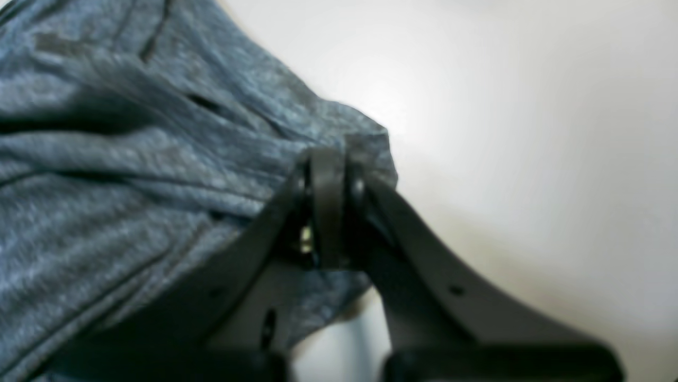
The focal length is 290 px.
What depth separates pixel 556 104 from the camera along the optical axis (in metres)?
0.160

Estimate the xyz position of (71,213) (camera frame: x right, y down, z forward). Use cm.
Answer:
(-12.5, 1.0, 13.4)

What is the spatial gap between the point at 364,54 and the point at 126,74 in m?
0.121

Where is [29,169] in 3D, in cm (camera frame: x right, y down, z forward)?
(-15.1, -1.1, 13.9)

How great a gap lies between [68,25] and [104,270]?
136mm

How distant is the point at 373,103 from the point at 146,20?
13.1 cm

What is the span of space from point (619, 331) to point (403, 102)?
0.532 feet

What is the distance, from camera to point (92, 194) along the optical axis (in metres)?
0.138

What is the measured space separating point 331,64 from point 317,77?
1.1 cm

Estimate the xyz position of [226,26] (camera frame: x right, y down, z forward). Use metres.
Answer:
(-0.061, -0.088, 0.154)

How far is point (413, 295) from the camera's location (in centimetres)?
6.6

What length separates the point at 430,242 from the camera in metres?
0.071

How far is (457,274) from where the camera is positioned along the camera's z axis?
6.1cm

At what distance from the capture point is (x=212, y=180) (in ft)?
0.461

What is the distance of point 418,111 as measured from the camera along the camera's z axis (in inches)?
6.25

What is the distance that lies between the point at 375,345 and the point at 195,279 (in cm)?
11.0

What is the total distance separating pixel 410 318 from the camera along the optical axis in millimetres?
69

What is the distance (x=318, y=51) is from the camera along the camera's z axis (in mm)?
163
